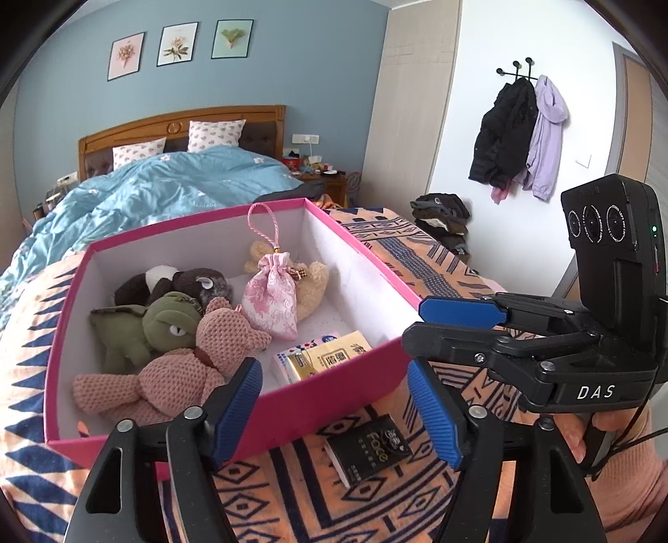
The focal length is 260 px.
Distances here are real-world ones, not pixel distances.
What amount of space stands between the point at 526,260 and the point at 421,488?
57.64 inches

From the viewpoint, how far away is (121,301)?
0.747ft

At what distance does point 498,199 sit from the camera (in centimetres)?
121.3

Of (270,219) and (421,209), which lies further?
(421,209)

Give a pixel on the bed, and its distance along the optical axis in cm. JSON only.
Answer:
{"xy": [167, 184], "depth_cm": 88.4}

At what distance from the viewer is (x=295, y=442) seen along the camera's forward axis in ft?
0.64

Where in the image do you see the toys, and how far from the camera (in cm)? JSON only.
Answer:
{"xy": [167, 334], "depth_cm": 19.7}

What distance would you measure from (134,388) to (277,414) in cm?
12.3

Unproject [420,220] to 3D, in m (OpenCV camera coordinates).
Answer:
(0.554, -0.471, 1.547)

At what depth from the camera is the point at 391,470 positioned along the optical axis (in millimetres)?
182

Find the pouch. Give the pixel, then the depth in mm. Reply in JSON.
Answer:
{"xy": [274, 297], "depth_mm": 267}

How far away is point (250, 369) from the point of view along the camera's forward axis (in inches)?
3.93

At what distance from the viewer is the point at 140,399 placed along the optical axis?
0.15 m

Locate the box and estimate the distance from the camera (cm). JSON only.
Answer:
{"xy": [401, 293], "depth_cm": 21.3}

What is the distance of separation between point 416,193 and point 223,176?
4.602ft

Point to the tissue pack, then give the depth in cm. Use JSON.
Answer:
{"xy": [330, 355], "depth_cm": 20.7}

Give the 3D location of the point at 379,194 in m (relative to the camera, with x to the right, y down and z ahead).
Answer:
(0.411, -0.902, 2.208)

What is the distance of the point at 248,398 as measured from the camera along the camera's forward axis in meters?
0.09

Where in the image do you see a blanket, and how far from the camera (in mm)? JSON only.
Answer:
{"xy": [418, 259], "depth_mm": 459}

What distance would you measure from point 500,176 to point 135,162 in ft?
7.43

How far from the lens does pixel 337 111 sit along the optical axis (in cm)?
187.3

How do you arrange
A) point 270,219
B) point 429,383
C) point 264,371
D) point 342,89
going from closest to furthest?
point 429,383, point 264,371, point 270,219, point 342,89

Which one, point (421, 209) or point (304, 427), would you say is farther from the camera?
point (421, 209)
